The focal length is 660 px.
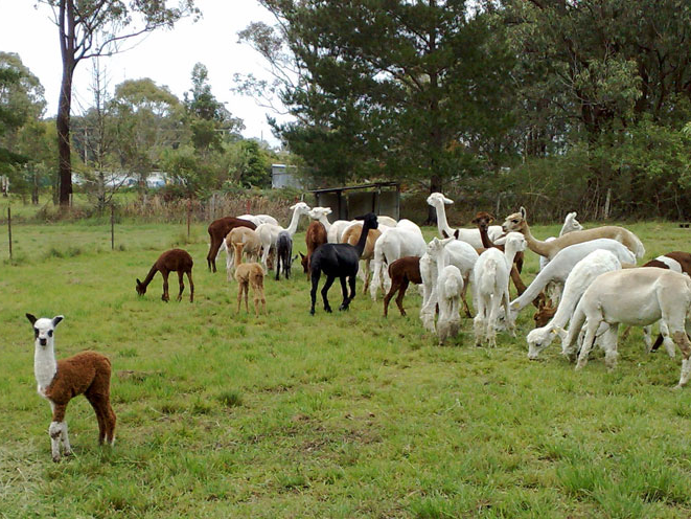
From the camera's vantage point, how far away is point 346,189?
25.1 metres

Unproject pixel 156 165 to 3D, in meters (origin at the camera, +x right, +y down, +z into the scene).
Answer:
(-10.76, -5.32, 37.35)

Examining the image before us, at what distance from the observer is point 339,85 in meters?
24.4

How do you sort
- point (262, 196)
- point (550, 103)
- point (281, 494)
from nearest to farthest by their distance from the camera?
point (281, 494) < point (550, 103) < point (262, 196)

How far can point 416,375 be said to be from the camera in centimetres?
653

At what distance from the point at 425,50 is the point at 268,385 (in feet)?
67.8

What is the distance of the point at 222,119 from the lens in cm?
5566

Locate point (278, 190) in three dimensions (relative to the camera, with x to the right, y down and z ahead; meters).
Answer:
(-3.37, -3.44, 33.05)

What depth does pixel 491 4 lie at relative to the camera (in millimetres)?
26499

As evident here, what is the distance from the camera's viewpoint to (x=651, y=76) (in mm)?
25278

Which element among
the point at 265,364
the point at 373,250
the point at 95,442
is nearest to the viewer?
the point at 95,442

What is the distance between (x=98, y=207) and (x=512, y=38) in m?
17.9

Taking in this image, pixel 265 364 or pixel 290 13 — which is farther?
pixel 290 13

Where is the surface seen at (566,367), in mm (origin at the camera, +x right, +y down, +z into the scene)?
(2175, 1067, 6490)

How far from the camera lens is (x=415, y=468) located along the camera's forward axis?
4259 millimetres

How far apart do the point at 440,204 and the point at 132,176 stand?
3014 cm

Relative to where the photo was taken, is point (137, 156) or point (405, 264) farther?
point (137, 156)

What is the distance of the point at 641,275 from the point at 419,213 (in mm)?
22085

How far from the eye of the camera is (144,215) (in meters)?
26.7

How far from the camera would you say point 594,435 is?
4.69 meters

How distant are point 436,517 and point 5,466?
116 inches

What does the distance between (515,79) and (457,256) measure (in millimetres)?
19365

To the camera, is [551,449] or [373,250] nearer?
[551,449]
